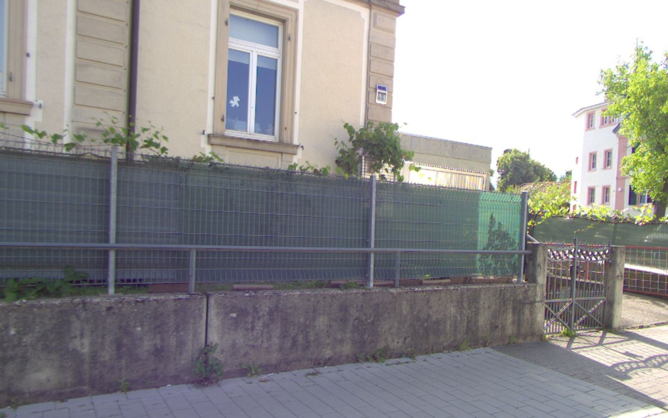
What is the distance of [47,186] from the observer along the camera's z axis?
3.50m

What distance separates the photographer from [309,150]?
8318mm

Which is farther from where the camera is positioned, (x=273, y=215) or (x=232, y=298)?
(x=273, y=215)

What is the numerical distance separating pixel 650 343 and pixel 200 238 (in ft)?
18.7

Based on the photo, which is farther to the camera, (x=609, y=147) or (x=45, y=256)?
(x=609, y=147)

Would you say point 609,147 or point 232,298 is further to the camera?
point 609,147

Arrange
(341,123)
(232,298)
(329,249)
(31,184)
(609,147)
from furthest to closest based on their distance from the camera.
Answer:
(609,147) → (341,123) → (329,249) → (232,298) → (31,184)

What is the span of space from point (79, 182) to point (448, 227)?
391cm

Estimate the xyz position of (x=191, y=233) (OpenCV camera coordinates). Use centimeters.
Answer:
(-123, 20, 403)

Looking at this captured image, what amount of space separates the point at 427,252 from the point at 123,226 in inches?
127

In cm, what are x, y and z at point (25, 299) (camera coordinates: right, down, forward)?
(-215, 60, 319)

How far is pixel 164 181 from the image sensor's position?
3.89 metres

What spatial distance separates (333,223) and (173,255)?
5.34 ft

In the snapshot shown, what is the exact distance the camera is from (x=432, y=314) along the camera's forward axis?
526cm

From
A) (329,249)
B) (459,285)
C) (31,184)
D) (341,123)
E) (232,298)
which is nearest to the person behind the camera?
(31,184)

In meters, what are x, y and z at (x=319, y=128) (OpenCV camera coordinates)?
(-0.25, -1.36, 8.46)

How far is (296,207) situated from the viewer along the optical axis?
4.59 meters

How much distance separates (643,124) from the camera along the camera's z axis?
89.9ft

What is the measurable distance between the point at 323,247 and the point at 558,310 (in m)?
4.96

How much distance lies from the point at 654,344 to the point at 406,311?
11.5ft

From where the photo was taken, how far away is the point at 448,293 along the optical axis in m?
5.36

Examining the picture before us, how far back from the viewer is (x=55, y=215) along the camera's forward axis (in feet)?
11.5

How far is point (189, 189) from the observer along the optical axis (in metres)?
4.02
